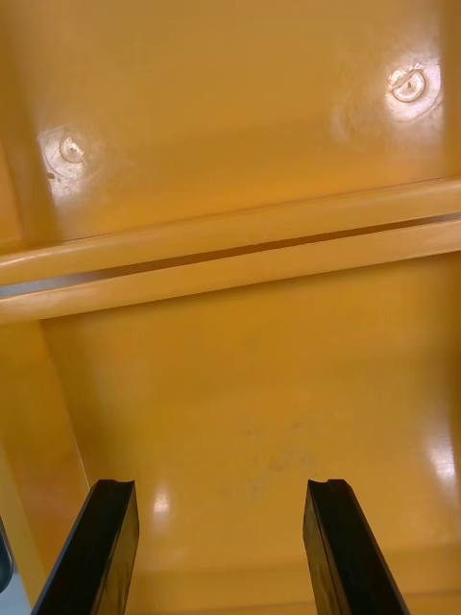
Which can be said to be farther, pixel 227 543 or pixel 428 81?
pixel 227 543

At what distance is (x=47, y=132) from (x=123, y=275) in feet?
0.40

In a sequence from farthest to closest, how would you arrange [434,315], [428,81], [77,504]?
[77,504] > [434,315] > [428,81]

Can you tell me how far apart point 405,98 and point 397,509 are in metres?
0.28

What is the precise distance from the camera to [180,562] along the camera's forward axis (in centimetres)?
29.9

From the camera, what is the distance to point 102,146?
0.782ft

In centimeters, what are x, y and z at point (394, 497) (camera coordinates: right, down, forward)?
(12.7, 14.1, 27.7)

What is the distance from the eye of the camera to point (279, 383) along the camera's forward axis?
26.4 centimetres

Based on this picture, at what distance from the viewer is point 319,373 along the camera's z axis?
261 mm

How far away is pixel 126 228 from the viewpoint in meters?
0.25

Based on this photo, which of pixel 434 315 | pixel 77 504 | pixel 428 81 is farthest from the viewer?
pixel 77 504

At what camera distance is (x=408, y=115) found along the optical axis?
0.741ft

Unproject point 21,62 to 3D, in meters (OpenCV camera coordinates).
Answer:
(-0.124, -0.150, 0.231)

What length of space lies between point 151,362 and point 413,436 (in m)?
0.19

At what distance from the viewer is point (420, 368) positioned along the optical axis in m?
0.26

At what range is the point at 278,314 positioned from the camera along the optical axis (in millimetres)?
254

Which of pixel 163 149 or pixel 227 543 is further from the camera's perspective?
pixel 227 543

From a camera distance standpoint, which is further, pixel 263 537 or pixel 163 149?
pixel 263 537

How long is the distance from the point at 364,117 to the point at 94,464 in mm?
302

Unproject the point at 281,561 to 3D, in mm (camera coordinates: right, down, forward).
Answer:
(47, 199, 293)

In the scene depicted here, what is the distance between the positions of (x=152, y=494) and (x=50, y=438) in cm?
8.8

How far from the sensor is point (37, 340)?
260mm

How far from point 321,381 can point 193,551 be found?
6.74 inches
